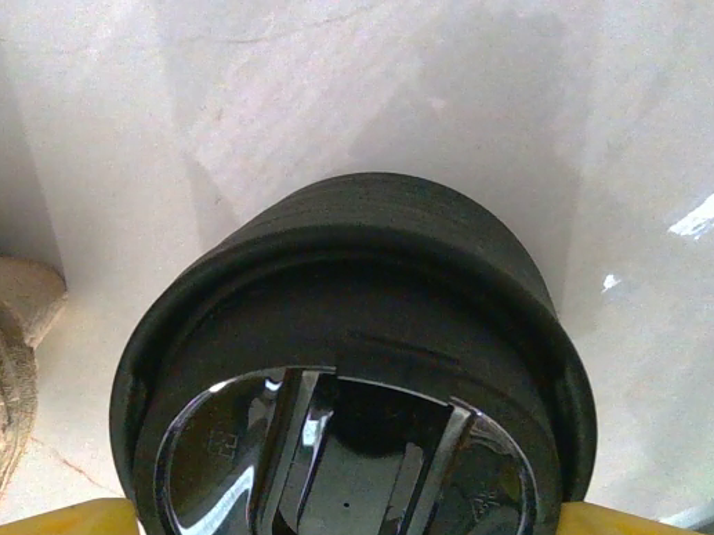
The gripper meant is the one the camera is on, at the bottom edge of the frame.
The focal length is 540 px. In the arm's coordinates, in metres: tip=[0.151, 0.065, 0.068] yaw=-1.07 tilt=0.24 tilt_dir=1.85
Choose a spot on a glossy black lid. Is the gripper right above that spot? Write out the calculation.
Glossy black lid: at (340, 458)
Going straight down, the gripper lands at: (344, 526)
Gap right in the image ≈ 0.000 m
Gap up in the image ≈ 0.018 m
Image right, in the arm's axes = (cos(yaw), sin(yaw)) = (cos(-1.07), sin(-1.07)) = (0.480, -0.877)
Image up, in the arm's axes = (-sin(yaw), cos(yaw)) = (0.877, 0.480)
Move = gap right × image right + gap up × image up = 0.000 × (0.480, -0.877) + 0.018 × (0.877, 0.480) = (0.016, 0.009) m
New position = tip + move = (0.151, 0.065) + (0.016, 0.009) = (0.167, 0.074) m
Length of the move = √(0.016² + 0.009²) = 0.018 m
Lined up (within 0.02 m)? 0.018 < 0.02, so yes
